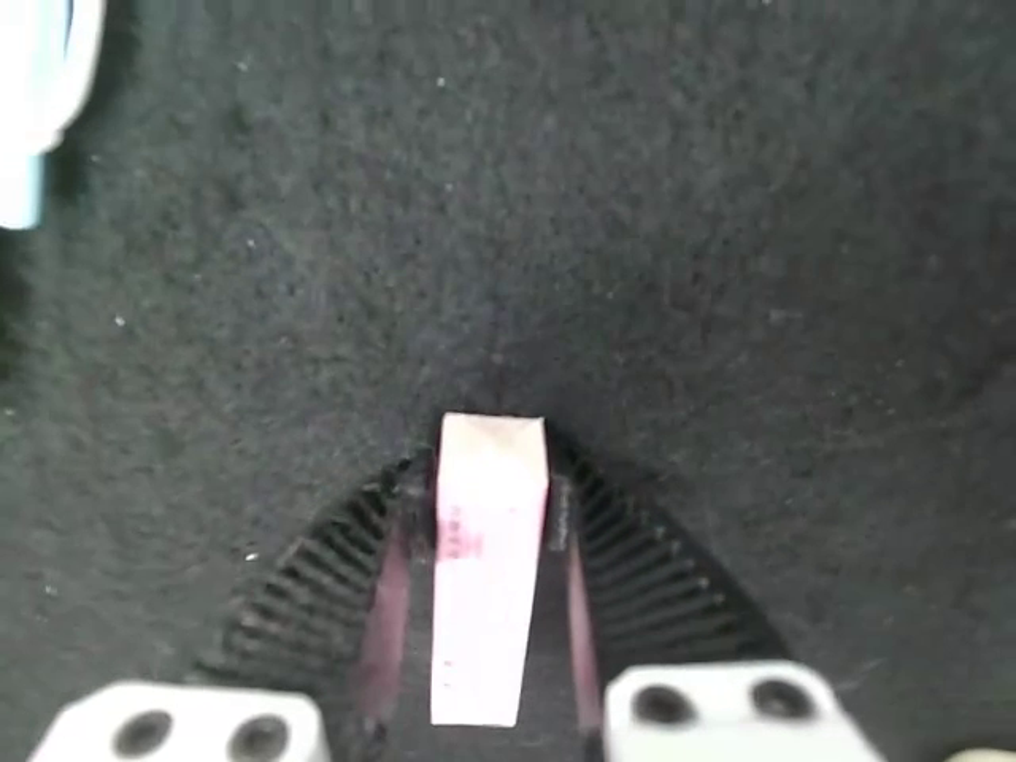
### I'm about to grab the pink-and-white eraser seen at 484,573. How wide is it?
0.7 inches

### The pink-and-white eraser seen at 484,573 is how far from the camera?
4.9 inches

